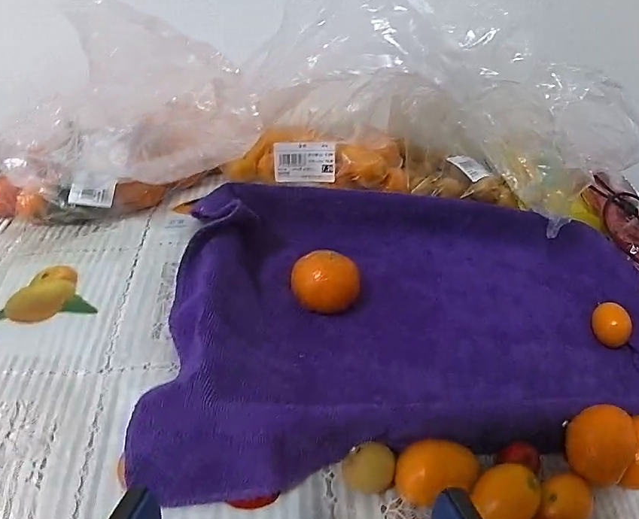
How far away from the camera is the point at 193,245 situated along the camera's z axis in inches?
11.05

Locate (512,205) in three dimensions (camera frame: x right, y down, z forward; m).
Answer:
(0.184, -0.059, 0.420)

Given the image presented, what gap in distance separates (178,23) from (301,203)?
0.256 meters

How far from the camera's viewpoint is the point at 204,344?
21.8 cm

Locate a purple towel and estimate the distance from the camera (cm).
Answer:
[417, 364], 26.5 cm

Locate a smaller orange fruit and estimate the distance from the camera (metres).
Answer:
(610, 324), 0.292 metres

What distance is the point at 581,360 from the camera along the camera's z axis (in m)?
0.286

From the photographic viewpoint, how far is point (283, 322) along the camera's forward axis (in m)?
0.278

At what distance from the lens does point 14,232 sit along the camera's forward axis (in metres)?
0.355

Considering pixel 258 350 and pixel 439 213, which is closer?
pixel 258 350

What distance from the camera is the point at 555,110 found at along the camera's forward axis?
0.250 metres

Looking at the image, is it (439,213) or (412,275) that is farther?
(439,213)

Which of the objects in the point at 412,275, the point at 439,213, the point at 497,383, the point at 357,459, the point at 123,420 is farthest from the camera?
the point at 439,213

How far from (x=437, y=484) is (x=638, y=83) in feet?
1.925

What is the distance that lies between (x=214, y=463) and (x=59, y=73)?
1.511ft

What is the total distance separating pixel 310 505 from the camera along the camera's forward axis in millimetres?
191

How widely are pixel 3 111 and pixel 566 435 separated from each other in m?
0.615

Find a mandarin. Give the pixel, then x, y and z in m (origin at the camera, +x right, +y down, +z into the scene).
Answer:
(324, 281), at (0.003, 0.013, 0.277)

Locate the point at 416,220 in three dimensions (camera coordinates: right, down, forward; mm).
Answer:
(78, -33, 372)

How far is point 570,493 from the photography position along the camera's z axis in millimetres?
176
